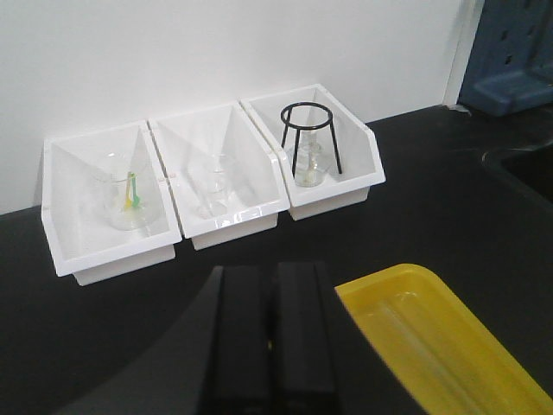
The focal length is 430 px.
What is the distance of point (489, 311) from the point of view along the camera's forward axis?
1.733 feet

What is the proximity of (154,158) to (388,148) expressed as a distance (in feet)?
1.45

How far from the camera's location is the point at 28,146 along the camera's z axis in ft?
2.13

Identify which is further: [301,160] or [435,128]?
[435,128]

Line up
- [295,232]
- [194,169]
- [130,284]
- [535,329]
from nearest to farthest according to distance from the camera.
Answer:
[535,329]
[130,284]
[295,232]
[194,169]

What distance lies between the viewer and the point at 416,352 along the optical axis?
0.49 meters

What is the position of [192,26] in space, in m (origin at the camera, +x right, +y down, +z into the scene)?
(-0.113, -0.242, 0.638)

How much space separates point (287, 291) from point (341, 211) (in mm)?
590

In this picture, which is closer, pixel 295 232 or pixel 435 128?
pixel 295 232

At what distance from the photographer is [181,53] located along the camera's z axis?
655 millimetres

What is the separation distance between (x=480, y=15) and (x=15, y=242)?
0.89m

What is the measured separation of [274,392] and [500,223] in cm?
67.2

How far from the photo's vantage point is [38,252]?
629 millimetres

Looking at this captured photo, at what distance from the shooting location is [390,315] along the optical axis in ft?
1.73

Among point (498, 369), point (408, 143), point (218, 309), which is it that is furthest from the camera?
point (408, 143)

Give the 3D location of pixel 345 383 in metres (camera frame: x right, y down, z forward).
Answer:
(0.013, 0.032, 0.070)

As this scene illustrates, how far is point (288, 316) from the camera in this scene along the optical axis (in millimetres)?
89

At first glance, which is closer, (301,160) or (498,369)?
(498,369)

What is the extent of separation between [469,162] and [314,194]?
0.33m

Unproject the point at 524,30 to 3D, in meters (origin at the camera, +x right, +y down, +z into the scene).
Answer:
(0.511, -0.316, 0.856)

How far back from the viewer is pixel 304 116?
700 millimetres

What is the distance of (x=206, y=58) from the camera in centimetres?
67.6

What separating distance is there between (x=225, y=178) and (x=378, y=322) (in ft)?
1.15
